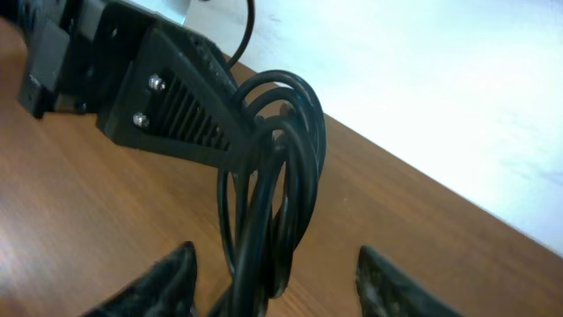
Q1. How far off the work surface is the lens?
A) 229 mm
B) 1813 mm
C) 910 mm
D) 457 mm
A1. D) 457 mm

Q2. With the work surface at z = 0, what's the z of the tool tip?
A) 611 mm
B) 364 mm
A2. B) 364 mm

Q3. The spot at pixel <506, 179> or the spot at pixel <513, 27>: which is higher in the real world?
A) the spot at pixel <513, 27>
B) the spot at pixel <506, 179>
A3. A) the spot at pixel <513, 27>

